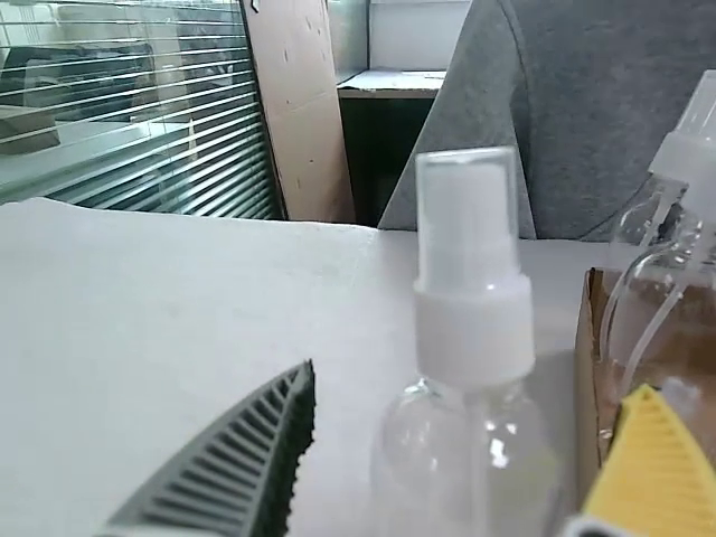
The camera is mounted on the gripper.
Which has the lower depth value, point 662,442 or point 564,385? Tell me briefly.
Closer: point 662,442

Which has the lower depth value, point 398,121 or point 58,179? Tell me briefly.
Closer: point 58,179

Which has the lower depth value, point 313,239 or point 141,68? Tell me briefly.
Closer: point 313,239

Guess how far point 700,60 is from the lens. [centimetres] Tell me briefly.
Estimated at 38.6 centimeters.

Point 398,121 is how far from point 700,60 in centimetres? Answer in a sentence.
My estimate is 121.6 centimeters.

